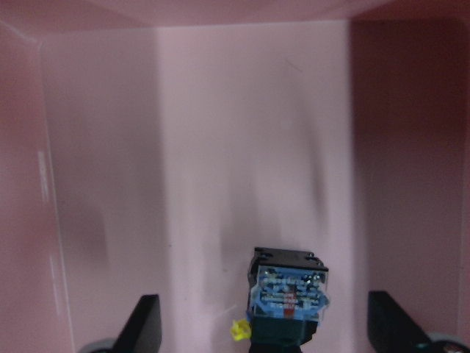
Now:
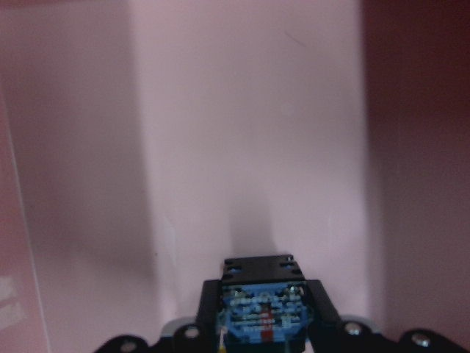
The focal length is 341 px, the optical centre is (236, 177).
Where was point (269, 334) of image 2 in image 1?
[291, 313]
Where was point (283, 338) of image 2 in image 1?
[302, 318]
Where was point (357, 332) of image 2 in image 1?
on the gripper
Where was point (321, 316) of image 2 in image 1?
on the gripper
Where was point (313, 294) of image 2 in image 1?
on the gripper
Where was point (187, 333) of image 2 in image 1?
on the gripper
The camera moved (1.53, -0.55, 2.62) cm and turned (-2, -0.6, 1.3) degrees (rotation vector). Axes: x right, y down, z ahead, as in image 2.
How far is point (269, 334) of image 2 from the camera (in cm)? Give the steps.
Same point in image 1: (291, 313)
Lens distortion: small
Without the rotation = (291, 313) rotated by (2, 0.6, -1.3) degrees = (297, 298)
Parallax in y = 298 − 334 = -36 px
Pixels from centre = 298 − 177 = 121 px
Depth = (focal length × move down − pixels from centre × move ahead) ÷ parallax = (341 × (-0.55) − 121 × 2.62) ÷ (-36) = (-187.55 − 317.02) ÷ (-36) = -504.57 ÷ (-36) = 14.0 cm
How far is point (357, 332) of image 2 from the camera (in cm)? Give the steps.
Same point in image 1: it moves with the camera, so can't triangulate
Estimated depth ≈ 10.9 cm
